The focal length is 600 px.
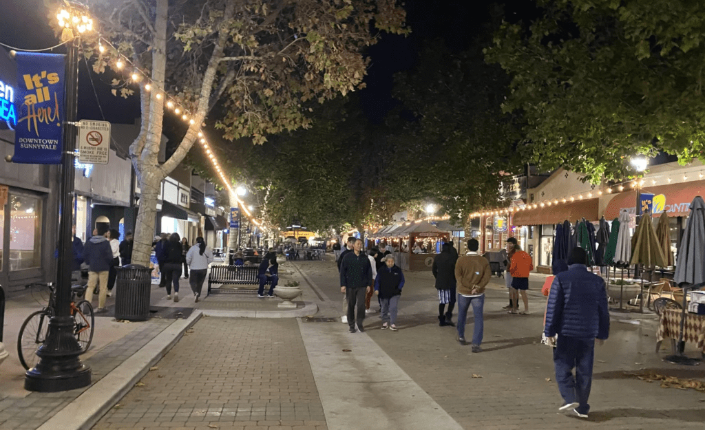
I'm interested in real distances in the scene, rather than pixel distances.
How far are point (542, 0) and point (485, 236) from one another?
28.8 meters

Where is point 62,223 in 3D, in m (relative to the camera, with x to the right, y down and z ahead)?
(-3.37, 0.10, 7.01)

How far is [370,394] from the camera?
23.1 feet

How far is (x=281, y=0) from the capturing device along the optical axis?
1366 cm

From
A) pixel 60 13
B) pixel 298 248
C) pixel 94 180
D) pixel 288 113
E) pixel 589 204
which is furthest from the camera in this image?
pixel 298 248

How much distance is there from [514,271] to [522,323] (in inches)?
62.0

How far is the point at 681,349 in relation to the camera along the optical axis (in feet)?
30.8

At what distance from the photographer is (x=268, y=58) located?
14.3 meters

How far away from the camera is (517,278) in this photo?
1458 centimetres

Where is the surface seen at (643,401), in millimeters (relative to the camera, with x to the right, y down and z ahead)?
(3265, 2094, 6762)

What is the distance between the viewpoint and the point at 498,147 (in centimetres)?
3209

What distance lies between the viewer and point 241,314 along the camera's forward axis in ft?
46.3

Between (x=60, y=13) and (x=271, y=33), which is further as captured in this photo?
(x=271, y=33)

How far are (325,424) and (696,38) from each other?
28.9 feet

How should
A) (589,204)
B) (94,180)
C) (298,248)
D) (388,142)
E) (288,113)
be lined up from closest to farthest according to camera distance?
(288,113)
(94,180)
(589,204)
(388,142)
(298,248)

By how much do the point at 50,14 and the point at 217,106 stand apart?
16.7m

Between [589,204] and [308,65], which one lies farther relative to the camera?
[589,204]

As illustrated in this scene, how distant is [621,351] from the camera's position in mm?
10133

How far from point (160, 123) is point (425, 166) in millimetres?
26979

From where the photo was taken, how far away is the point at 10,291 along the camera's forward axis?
14.6 metres

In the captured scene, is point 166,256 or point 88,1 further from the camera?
point 166,256

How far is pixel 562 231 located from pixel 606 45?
14.6 feet

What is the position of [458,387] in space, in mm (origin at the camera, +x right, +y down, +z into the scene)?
(1308, 2125, 7410)
